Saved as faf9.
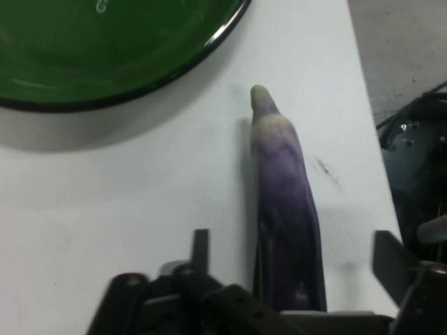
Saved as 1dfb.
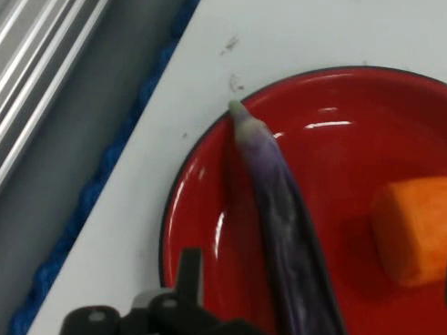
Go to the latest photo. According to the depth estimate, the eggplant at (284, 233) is 31.6 cm from the camera.
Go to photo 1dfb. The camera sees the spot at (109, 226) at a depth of 38.3 cm.
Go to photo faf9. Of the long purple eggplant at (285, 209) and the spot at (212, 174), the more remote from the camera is the spot at (212, 174).
